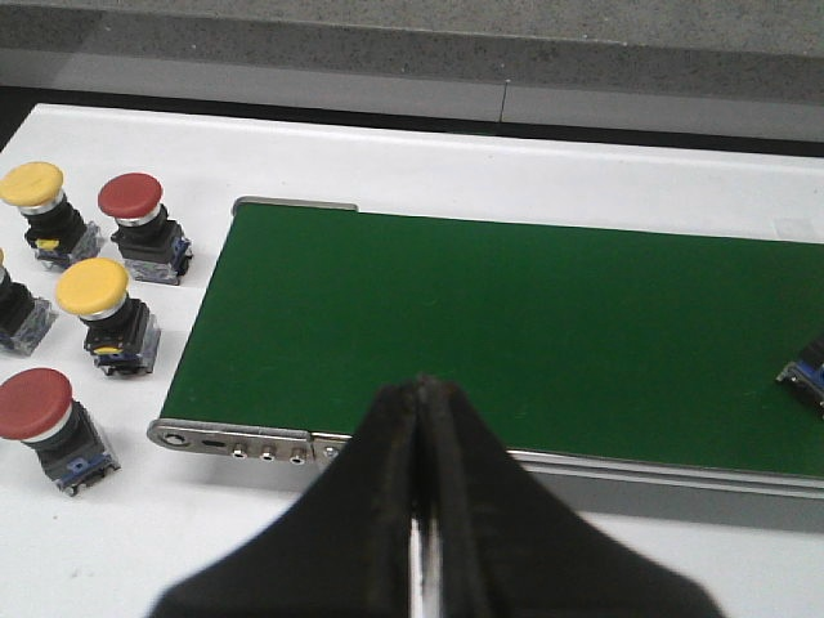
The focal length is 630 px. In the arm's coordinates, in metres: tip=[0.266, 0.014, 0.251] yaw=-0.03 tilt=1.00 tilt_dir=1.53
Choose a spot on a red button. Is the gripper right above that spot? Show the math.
Red button: at (35, 398)
Where the gripper would land: below the picture
Offset right in the picture ≈ -0.172 m
Offset up in the picture ≈ 0.097 m
Picture right, in the arm's axes = (cos(yaw), sin(yaw)) = (cos(-0.03), sin(-0.03)) = (1.000, -0.030)
Picture up, in the arm's axes = (-sin(yaw), cos(yaw)) = (0.030, 1.000)
Move = offset right × picture right + offset up × picture up = -0.172 × (1.000, -0.030) + 0.097 × (0.030, 1.000) = (-0.169, 0.102) m
Goal = tip + move = (0.266, 0.014) + (-0.169, 0.102) = (0.097, 0.116) m
Length of the move = √((-0.169)² + 0.102²) = 0.197 m
Lined up (within 0.02 m)? 0.197 ≥ 0.02, so no
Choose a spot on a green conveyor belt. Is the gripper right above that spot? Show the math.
Green conveyor belt: at (639, 346)
Where the gripper would land: below the picture
Offset right in the picture ≈ 0.130 m
Offset up in the picture ≈ 0.135 m
Picture right, in the arm's axes = (cos(yaw), sin(yaw)) = (cos(-0.03), sin(-0.03)) = (1.000, -0.030)
Picture up, in the arm's axes = (-sin(yaw), cos(yaw)) = (0.030, 1.000)
Move = offset right × picture right + offset up × picture up = 0.130 × (1.000, -0.030) + 0.135 × (0.030, 1.000) = (0.134, 0.131) m
Goal = tip + move = (0.266, 0.014) + (0.134, 0.131) = (0.400, 0.145) m
Length of the move = √(0.134² + 0.131²) = 0.187 m
Lined up (within 0.02 m)? 0.187 ≥ 0.02, so no
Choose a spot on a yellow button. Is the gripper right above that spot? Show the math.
Yellow button: at (93, 286)
Where the gripper would land: below the picture
Offset right in the picture ≈ -0.165 m
Offset up in the picture ≈ 0.164 m
Picture right, in the arm's axes = (cos(yaw), sin(yaw)) = (cos(-0.03), sin(-0.03)) = (1.000, -0.030)
Picture up, in the arm's axes = (-sin(yaw), cos(yaw)) = (0.030, 1.000)
Move = offset right × picture right + offset up × picture up = -0.165 × (1.000, -0.030) + 0.164 × (0.030, 1.000) = (-0.160, 0.169) m
Goal = tip + move = (0.266, 0.014) + (-0.160, 0.169) = (0.106, 0.183) m
Length of the move = √((-0.160)² + 0.169²) = 0.233 m
Lined up (within 0.02 m)? 0.233 ≥ 0.02, so no
